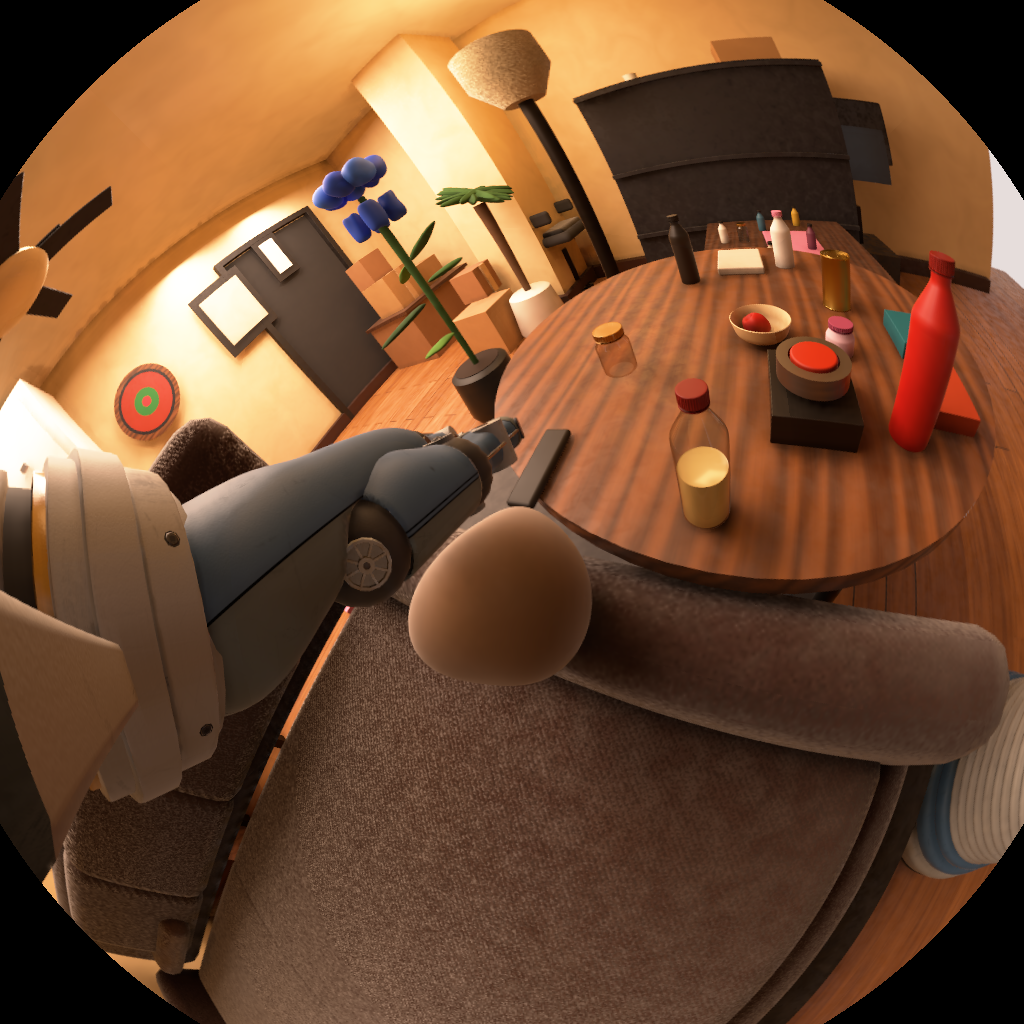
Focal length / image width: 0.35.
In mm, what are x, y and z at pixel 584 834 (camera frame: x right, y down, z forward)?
(101, 447, 353)

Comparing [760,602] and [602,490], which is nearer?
[760,602]

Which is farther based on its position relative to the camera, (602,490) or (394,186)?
(394,186)

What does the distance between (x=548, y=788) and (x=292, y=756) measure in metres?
0.682

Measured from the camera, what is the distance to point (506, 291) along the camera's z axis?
2.565m

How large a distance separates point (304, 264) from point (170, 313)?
1570 millimetres

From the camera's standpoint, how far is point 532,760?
458 mm

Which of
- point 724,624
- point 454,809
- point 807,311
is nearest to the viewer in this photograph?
point 724,624

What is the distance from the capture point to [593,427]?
0.568 metres

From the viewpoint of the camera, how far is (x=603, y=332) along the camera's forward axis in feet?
1.851

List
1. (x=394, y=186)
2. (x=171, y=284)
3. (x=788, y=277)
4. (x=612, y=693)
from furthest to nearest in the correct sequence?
(x=394, y=186), (x=171, y=284), (x=788, y=277), (x=612, y=693)

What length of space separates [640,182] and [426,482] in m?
2.721

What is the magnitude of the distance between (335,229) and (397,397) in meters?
2.428

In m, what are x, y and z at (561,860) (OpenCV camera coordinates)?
(0.070, 0.491, 0.337)

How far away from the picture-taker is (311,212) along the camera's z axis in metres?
2.634

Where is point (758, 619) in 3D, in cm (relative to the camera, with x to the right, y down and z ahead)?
(26.3, 11.5, 31.2)

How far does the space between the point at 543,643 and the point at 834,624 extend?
0.316 m

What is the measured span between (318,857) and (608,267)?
2929 millimetres

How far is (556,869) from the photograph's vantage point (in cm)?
33.0

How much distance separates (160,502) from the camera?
5.3cm

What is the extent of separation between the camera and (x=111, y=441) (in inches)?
67.62

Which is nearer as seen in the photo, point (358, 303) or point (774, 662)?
point (774, 662)

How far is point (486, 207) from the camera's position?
6.300 ft
